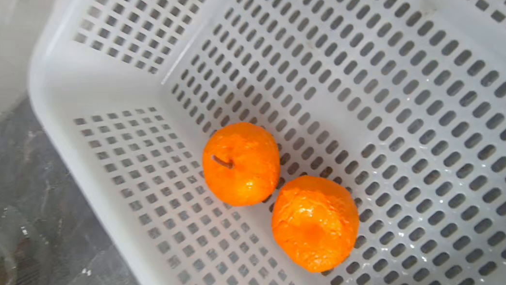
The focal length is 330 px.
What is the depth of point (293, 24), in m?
0.256
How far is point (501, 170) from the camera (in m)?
0.203
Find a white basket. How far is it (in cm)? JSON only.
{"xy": [444, 7], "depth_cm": 21.4}
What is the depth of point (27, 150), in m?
0.394
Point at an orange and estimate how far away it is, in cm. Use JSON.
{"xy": [314, 222], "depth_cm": 20.8}
